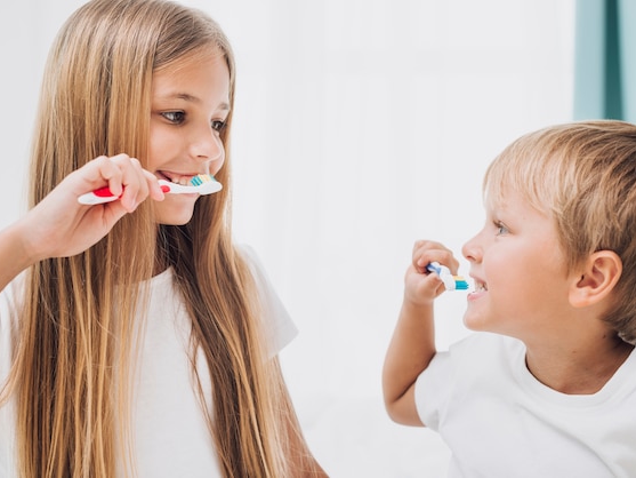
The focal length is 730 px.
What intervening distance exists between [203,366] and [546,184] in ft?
1.86

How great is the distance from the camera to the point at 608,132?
97cm

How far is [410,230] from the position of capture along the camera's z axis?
6.98 feet

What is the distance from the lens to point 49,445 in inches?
38.8

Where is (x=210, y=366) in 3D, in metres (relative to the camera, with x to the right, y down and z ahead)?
(-0.16, 0.19, 1.11)

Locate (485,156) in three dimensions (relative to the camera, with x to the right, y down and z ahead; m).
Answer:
(0.49, -0.24, 2.12)

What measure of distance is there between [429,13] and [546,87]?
40cm

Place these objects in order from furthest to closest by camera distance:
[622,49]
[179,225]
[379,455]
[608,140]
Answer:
[622,49], [379,455], [179,225], [608,140]

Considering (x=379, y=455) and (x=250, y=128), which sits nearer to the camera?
(x=379, y=455)

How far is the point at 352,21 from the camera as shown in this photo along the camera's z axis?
82.5 inches

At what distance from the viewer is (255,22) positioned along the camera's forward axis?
2.13 m

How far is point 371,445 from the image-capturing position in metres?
1.51

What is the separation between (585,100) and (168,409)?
1463mm

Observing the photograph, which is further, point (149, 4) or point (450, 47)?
point (450, 47)

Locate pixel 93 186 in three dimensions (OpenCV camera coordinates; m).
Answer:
(-0.25, -0.06, 0.82)

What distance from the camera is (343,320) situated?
2.14 metres

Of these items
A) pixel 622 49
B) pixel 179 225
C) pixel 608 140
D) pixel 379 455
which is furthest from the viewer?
pixel 622 49

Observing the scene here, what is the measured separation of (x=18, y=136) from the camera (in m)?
2.14

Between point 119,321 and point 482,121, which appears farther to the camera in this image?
point 482,121

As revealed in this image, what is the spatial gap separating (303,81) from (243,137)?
238 mm

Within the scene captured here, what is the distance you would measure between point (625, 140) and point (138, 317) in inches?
28.3

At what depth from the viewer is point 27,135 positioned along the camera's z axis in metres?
2.15

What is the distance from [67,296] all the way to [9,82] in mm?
1365
